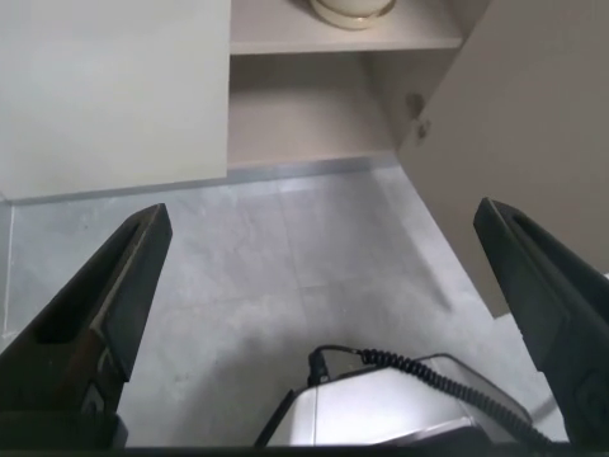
* **the point at x=17, y=210 or the point at x=471, y=79 farther away:** the point at x=17, y=210
* **larger camera distance the point at x=212, y=62 or the point at x=273, y=352:** the point at x=273, y=352
* **depth order the point at x=508, y=62 vs the point at x=386, y=174 - farther:** the point at x=386, y=174
